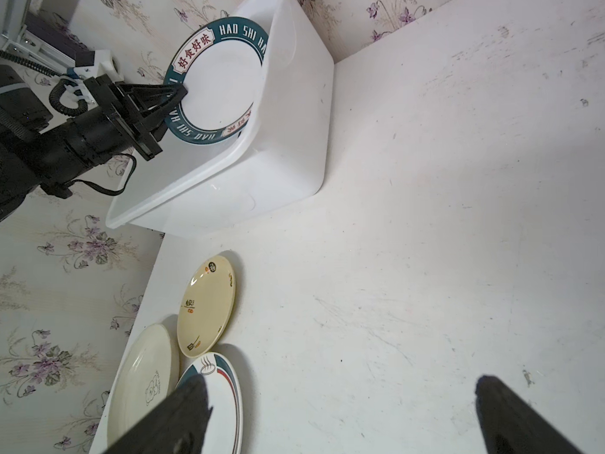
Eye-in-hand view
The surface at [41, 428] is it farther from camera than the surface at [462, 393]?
Yes.
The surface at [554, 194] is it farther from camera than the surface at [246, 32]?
No.
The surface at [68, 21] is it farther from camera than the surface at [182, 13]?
Yes.
